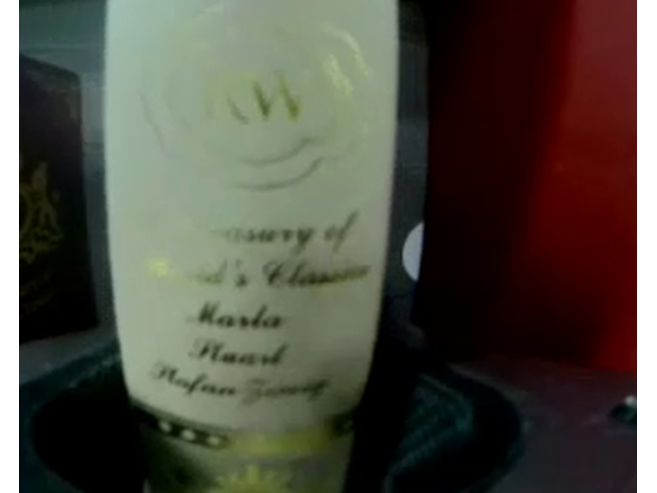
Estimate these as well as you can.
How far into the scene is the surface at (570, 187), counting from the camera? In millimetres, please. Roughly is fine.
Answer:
around 100 mm
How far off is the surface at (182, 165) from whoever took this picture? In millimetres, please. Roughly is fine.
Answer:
around 41 mm
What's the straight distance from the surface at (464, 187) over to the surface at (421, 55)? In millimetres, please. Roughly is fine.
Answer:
around 87 mm
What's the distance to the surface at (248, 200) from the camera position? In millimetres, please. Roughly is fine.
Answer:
around 45 mm
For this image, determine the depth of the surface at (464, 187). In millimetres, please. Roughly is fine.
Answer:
around 164 mm
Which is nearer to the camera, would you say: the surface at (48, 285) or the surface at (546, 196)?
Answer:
the surface at (546, 196)
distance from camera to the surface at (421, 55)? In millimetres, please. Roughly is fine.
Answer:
around 180 mm
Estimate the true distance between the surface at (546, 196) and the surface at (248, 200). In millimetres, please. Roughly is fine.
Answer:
around 111 mm
